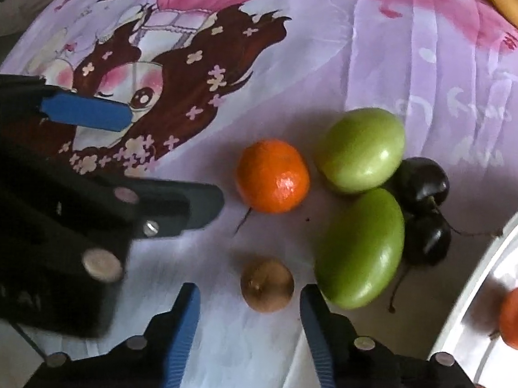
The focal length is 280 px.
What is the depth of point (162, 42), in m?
0.19
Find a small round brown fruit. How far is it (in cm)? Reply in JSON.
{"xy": [268, 283], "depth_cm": 12.1}
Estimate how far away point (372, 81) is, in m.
0.14
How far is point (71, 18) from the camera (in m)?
0.23
